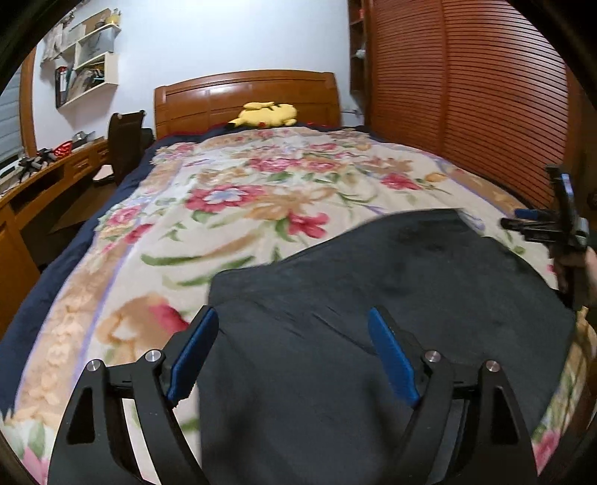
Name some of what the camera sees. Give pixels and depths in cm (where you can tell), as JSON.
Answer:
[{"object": "dark chair", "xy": [125, 144], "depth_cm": 81.0}, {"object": "floral blanket", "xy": [261, 194], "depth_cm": 55.5}, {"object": "slatted wooden wardrobe", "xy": [466, 105], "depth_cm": 63.6}, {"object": "wooden headboard", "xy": [246, 97], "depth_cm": 133.2}, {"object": "yellow plush toy", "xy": [266, 115], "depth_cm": 128.2}, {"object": "desk", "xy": [44, 179]}]

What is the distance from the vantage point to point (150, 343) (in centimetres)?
21.9

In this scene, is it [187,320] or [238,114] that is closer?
[187,320]

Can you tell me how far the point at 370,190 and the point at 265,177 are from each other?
314 millimetres

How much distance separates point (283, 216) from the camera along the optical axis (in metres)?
0.463

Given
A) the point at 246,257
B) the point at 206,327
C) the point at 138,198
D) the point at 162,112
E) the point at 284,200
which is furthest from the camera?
the point at 162,112

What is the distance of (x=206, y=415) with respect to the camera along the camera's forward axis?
0.154 metres

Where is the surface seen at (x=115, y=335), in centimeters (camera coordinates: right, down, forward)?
(-23.3, 11.0, 21.9)

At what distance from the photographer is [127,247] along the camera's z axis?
37.9cm

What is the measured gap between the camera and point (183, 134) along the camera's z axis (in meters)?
1.231

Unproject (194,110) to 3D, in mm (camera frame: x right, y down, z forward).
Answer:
(-686, -974, 1274)

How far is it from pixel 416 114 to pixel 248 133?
0.966m

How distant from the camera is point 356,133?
1328 millimetres

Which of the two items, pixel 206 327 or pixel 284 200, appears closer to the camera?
pixel 206 327

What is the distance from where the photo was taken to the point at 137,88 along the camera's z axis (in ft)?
3.556

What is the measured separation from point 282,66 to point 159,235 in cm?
164.3

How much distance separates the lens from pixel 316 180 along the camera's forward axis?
0.632 metres

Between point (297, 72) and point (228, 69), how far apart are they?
1.689 ft
